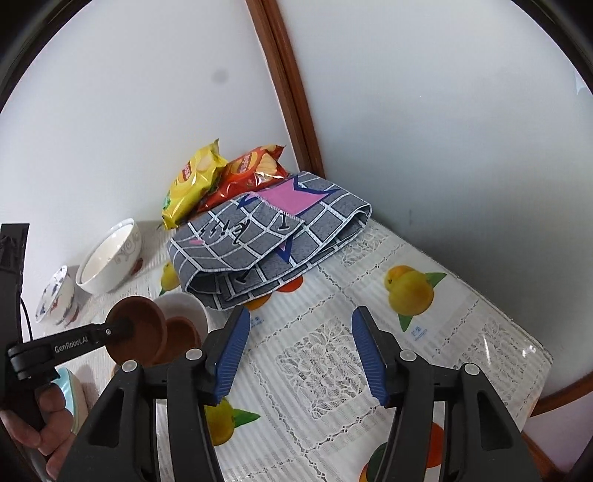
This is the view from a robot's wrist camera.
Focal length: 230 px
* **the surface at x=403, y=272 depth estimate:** 23.9 cm
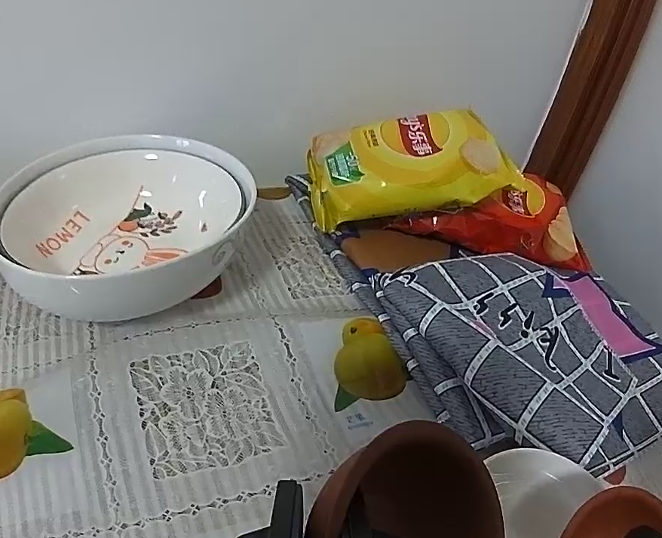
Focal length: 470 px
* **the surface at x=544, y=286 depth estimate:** 34.7 cm
